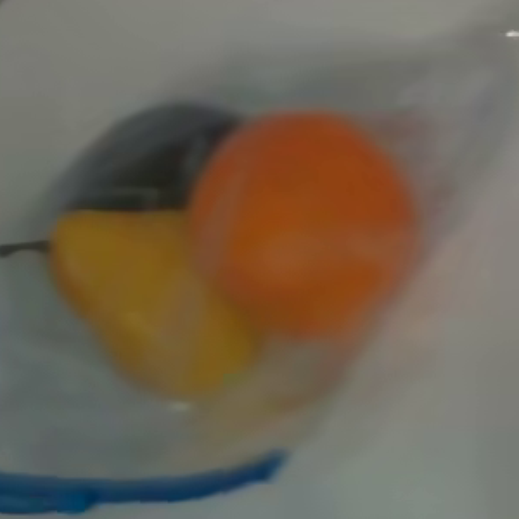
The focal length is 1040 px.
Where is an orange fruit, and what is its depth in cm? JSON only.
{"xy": [301, 211], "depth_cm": 32.5}
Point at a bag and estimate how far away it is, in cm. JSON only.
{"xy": [151, 331], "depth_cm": 36.8}
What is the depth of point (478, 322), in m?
0.334
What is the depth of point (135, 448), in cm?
44.0
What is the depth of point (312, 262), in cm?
32.4
